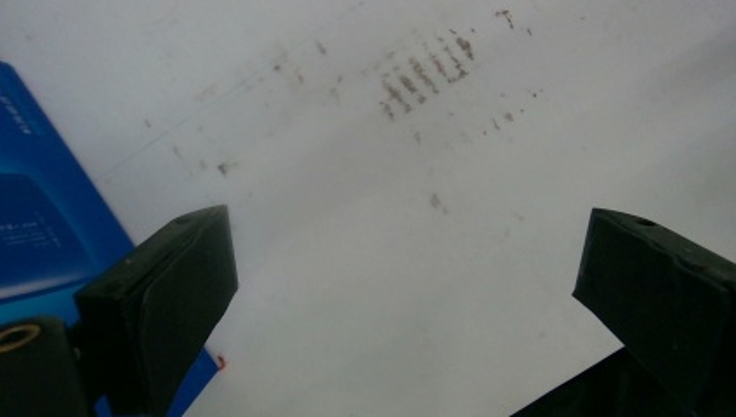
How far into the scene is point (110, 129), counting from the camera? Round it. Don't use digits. Twenty-five centimetres.
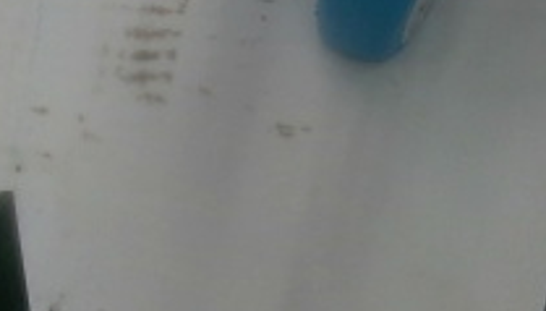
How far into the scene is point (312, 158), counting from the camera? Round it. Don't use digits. Twenty-seven centimetres.
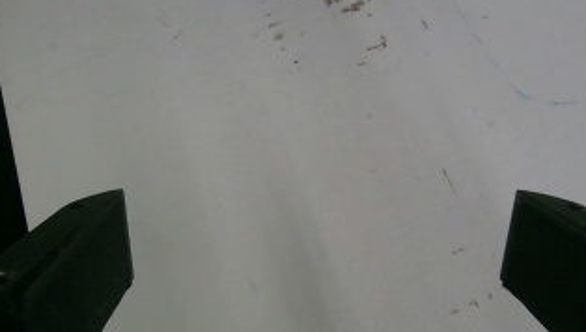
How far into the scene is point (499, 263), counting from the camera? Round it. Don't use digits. Twenty-two centimetres.
